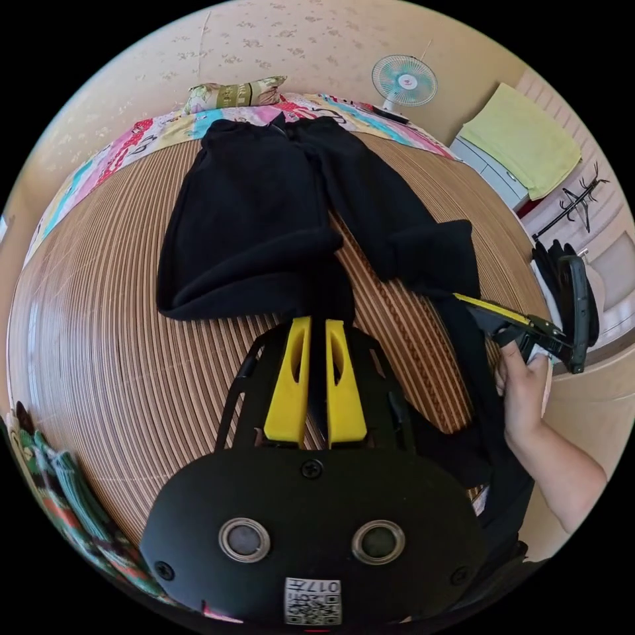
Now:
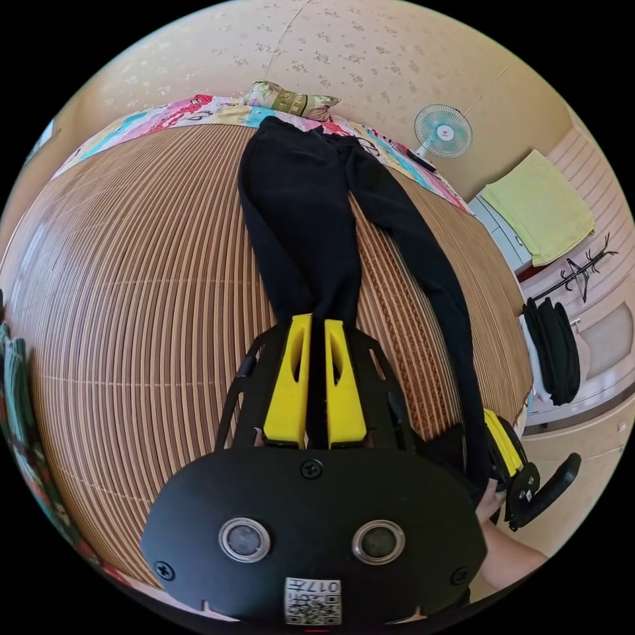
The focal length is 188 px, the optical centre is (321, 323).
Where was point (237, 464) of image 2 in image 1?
on the gripper
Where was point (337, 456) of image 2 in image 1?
on the gripper
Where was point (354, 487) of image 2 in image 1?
on the gripper
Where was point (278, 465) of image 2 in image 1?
on the gripper
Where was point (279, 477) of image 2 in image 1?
on the gripper
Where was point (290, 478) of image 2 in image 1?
on the gripper
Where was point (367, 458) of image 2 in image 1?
on the gripper
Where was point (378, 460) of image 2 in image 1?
on the gripper
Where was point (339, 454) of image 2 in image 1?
on the gripper
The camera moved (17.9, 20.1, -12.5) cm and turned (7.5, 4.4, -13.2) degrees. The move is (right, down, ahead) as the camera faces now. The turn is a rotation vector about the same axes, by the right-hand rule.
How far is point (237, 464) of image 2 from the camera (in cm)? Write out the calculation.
Match in image 1: it moves with the camera, so can't triangulate
Depth by eye: about 4.5 cm
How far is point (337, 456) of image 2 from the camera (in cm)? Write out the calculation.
Match in image 1: it moves with the camera, so can't triangulate
Depth by eye: about 5.0 cm
